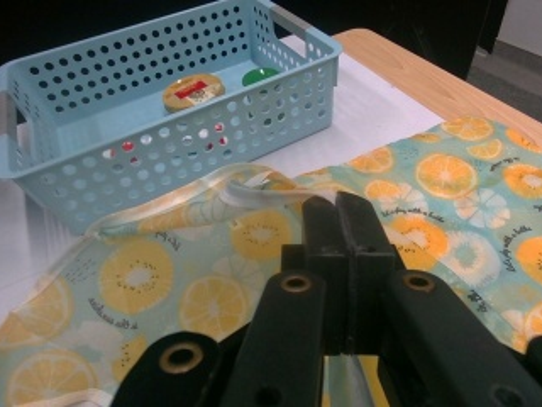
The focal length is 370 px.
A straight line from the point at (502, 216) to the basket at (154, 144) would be 28.1 cm long.
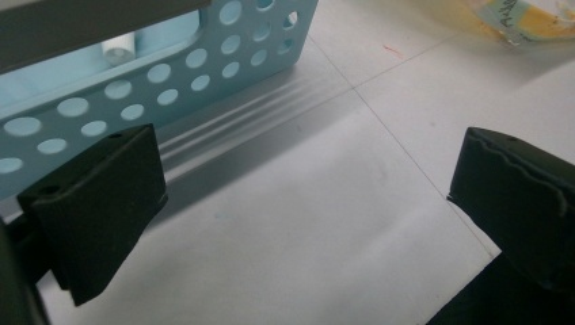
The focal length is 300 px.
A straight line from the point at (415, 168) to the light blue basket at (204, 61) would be 11.2 cm long.
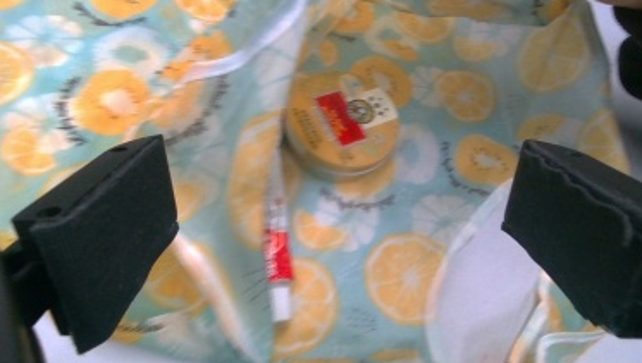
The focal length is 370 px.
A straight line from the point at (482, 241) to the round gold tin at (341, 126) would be 11.5 cm long.
